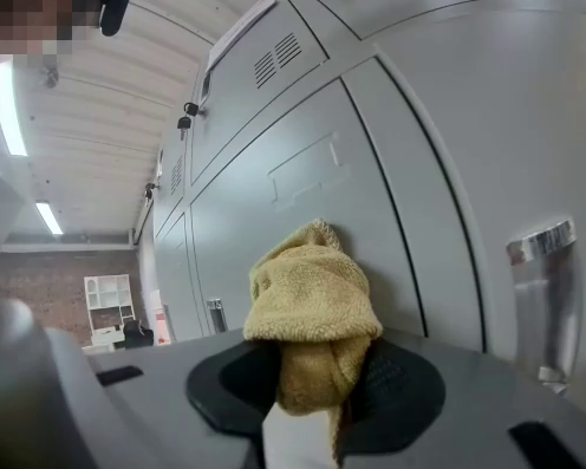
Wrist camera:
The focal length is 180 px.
From this vantage point, how far off is the surface at 431,181 in cm?
~7.5 cm
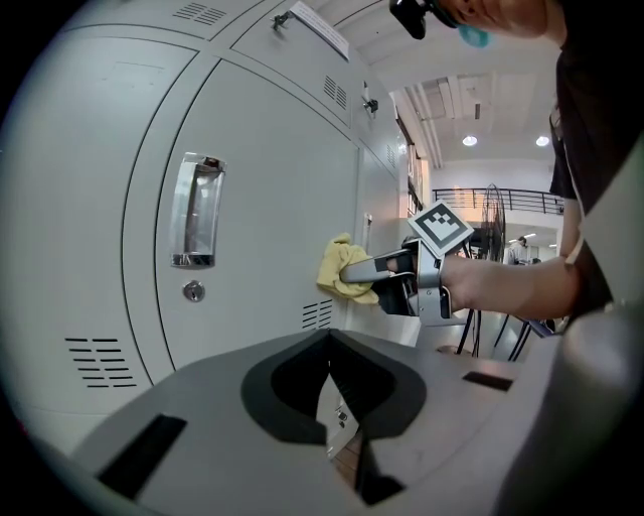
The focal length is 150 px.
From this vantage point, how far off is the surface at 193,258 in cm?
~11.8 cm
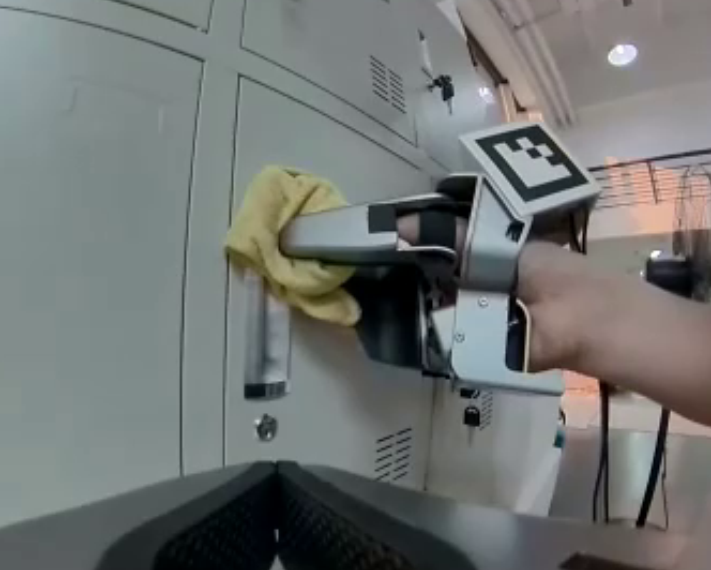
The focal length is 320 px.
From this vantage point, how far off is the surface at 380,303 in cm?
~23.9 cm
